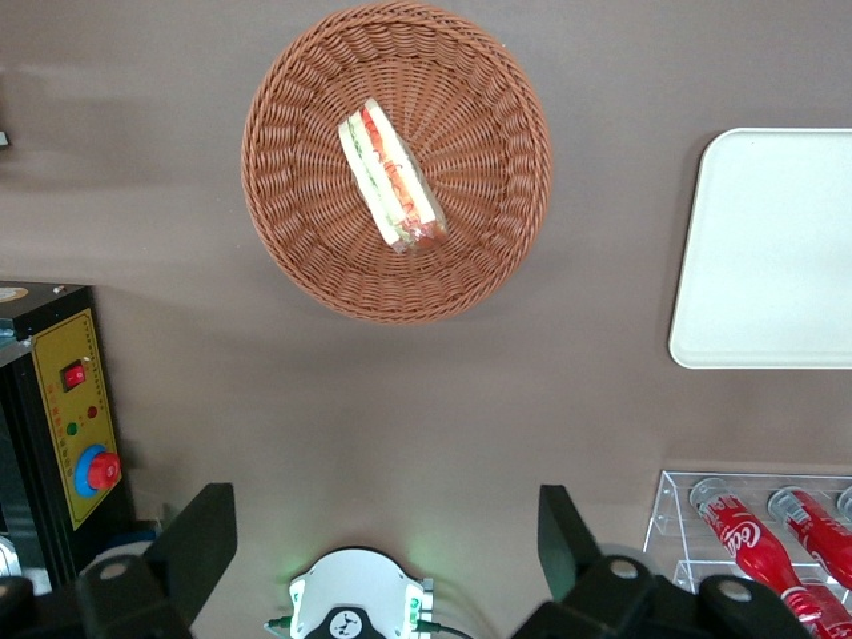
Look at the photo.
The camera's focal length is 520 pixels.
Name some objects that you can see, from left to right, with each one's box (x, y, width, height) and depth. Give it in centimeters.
black yellow control box: [0, 282, 133, 305], 54.5 cm
brown wicker basket: [242, 3, 309, 320], 50.4 cm
wrapped sandwich: [338, 99, 109, 154], 43.1 cm
clear plastic bin: [643, 471, 209, 139], 70.8 cm
white tray: [670, 129, 182, 240], 57.9 cm
red cola bottle: [690, 478, 130, 148], 55.1 cm
red cola bottle: [768, 487, 84, 101], 60.4 cm

